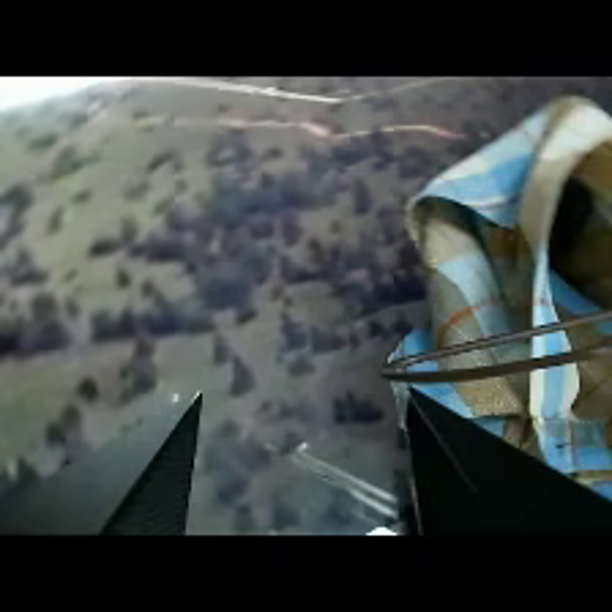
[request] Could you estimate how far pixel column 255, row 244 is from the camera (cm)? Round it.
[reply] 37 cm
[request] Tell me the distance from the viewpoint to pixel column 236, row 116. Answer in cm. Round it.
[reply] 38 cm
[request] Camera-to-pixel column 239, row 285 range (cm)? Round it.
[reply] 37 cm
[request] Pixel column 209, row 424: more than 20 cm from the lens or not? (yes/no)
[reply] yes
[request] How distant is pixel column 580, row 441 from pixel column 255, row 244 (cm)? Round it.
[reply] 21 cm
